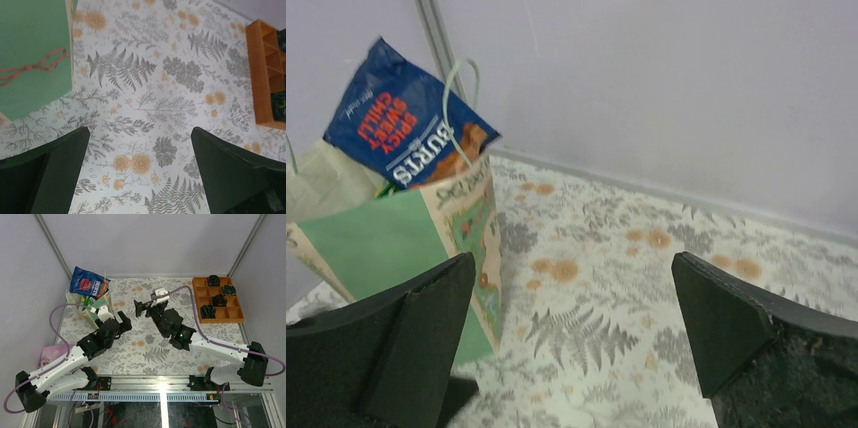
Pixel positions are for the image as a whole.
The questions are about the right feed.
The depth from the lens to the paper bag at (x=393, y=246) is 0.34 m.
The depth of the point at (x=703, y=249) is 0.59 m.
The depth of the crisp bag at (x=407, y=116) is 0.37 m.
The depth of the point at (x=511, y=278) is 0.57 m.
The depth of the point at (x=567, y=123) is 0.72 m.
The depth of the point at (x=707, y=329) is 0.11 m.
